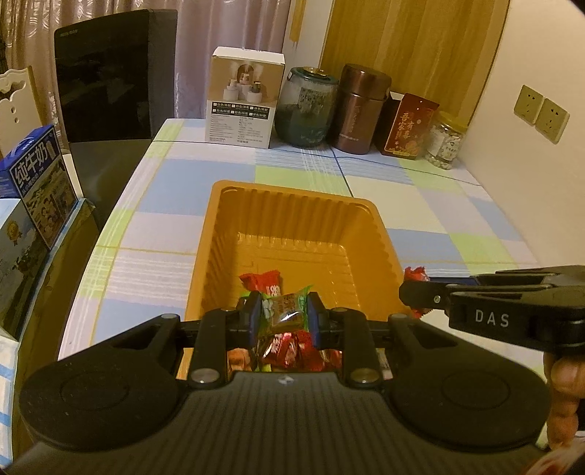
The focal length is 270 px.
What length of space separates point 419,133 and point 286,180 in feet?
1.235

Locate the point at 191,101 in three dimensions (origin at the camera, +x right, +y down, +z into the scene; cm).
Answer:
(-52.8, -72.9, 135.0)

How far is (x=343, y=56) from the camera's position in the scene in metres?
0.522

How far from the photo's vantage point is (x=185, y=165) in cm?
45.2

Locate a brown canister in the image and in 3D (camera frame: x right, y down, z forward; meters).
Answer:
(360, 110), at (0.162, -0.259, 0.530)

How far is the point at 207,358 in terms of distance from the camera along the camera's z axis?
6.8 centimetres

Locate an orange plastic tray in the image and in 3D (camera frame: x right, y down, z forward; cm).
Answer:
(293, 208), at (1.0, -2.8, 34.7)

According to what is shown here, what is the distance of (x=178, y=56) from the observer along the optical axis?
3.739ft

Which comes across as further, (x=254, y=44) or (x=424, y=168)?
(x=254, y=44)

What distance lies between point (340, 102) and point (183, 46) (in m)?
1.090

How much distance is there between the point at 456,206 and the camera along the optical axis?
1.708 feet

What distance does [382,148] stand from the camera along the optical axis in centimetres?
61.5

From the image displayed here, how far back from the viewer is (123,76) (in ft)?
1.741

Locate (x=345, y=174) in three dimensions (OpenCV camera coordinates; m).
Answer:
(0.121, -0.112, 0.527)

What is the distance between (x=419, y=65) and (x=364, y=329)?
2.350ft

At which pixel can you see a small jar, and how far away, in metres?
[444,141], 0.598 metres

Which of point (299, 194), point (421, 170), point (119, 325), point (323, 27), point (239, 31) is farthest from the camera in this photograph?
point (239, 31)

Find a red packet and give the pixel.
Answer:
[410, 128]

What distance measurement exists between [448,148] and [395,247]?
1.365 ft

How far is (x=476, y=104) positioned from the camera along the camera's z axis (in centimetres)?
61.2

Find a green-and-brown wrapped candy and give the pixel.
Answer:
[287, 309]

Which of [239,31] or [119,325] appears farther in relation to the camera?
[239,31]

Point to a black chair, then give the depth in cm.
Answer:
(110,80), 52.7 cm
